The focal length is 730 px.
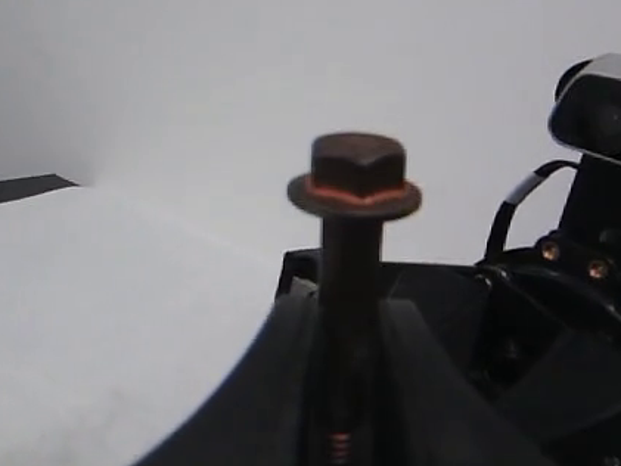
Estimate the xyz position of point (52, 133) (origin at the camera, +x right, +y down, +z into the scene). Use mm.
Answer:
(-306, -119, 868)

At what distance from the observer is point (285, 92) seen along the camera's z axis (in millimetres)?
760

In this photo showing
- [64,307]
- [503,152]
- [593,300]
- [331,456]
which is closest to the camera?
[331,456]

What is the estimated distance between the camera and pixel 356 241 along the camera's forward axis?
0.10 meters

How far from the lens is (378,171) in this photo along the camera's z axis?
0.10 m

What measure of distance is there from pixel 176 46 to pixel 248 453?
0.76 metres

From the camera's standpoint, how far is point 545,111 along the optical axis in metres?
0.68

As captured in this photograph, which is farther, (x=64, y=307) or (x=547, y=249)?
(x=64, y=307)

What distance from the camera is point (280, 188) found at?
0.79m

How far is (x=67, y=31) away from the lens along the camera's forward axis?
2.703ft

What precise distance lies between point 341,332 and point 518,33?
0.61 metres

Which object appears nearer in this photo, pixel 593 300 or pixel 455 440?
pixel 455 440

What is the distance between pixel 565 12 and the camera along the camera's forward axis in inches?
25.23

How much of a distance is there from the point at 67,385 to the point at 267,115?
15.12 inches

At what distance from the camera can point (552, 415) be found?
0.14 m

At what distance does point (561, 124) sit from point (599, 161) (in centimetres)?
1.7

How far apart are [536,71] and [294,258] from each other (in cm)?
52.0

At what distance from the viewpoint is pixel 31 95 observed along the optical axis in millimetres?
862

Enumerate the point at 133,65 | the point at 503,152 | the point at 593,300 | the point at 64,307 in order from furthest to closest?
the point at 133,65 → the point at 503,152 → the point at 64,307 → the point at 593,300

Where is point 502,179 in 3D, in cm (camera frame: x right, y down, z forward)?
(18.7, -5.3, 70.6)

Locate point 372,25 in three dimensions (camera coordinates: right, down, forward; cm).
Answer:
(6.1, -20.6, 70.7)

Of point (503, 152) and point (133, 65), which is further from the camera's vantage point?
point (133, 65)

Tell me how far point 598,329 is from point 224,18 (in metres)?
0.66
